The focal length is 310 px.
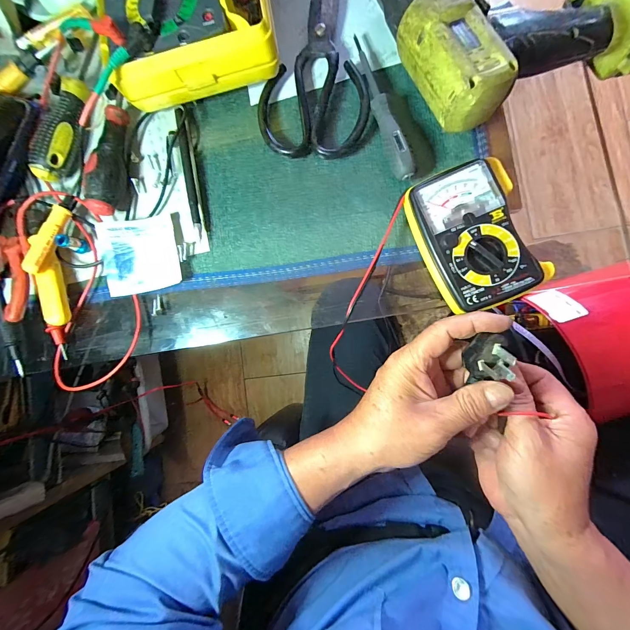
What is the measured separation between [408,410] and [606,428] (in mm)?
377

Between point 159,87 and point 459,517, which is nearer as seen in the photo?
point 159,87

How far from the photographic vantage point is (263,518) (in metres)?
0.248

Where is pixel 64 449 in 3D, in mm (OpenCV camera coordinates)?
(-540, 290, 672)

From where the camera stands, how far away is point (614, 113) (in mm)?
923

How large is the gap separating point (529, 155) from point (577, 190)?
0.170 meters

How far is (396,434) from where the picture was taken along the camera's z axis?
0.765ft

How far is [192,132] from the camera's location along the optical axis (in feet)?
1.045

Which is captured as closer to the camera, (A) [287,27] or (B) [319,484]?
(B) [319,484]

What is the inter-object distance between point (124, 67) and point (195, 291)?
0.625 ft

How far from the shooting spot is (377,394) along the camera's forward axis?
249 millimetres

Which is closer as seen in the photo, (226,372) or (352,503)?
(352,503)

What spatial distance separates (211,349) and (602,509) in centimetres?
94.3

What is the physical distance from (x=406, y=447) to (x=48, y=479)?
2.376 ft

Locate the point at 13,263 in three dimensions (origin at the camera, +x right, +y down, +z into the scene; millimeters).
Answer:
(-289, -49, 298)

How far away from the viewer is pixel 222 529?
24.7 centimetres

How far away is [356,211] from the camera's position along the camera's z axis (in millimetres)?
292

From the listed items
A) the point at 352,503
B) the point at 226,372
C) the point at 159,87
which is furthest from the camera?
the point at 226,372

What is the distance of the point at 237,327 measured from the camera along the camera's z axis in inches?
11.71

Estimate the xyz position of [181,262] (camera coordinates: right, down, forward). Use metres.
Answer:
(-0.128, -0.051, 0.299)

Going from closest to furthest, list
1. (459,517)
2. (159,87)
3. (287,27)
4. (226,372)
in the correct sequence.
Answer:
(159,87) < (287,27) < (459,517) < (226,372)

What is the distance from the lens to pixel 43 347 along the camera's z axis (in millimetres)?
323

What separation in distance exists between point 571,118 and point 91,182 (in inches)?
45.80
